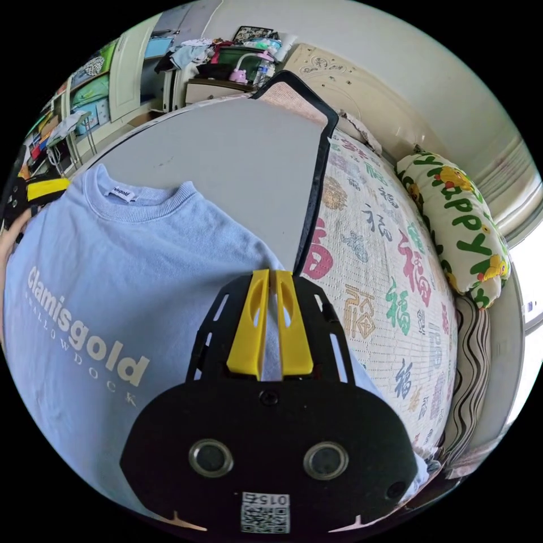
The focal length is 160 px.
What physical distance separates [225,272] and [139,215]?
0.493 ft

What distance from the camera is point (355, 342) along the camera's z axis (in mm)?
224

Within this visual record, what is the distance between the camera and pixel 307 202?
0.970 ft

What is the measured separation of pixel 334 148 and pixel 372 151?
2.255ft

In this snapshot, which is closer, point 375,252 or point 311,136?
point 375,252

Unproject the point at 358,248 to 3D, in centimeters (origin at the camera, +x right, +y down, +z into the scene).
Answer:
(18.7, -5.6, 30.9)

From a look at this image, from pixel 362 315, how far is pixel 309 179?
321 mm

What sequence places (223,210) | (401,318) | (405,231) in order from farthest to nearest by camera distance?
(405,231), (401,318), (223,210)

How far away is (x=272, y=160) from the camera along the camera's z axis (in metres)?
0.319

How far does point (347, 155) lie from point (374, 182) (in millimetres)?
200

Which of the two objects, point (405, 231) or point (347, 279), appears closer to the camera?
point (347, 279)

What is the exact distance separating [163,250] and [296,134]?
625mm

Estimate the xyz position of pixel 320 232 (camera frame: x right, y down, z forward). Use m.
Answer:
(0.094, -0.081, 0.289)

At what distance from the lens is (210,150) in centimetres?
27.1

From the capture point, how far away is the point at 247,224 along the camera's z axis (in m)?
0.226

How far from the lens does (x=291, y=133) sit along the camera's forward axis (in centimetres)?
44.4

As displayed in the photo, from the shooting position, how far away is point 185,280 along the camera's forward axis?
0.164 m

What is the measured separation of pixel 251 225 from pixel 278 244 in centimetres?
4.9

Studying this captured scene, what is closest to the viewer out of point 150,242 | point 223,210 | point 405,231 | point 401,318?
point 150,242

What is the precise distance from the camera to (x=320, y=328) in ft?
0.242

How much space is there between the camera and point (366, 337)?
0.233 meters

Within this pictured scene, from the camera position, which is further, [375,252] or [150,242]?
[375,252]

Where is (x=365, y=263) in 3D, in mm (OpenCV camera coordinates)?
(197, -24, 299)
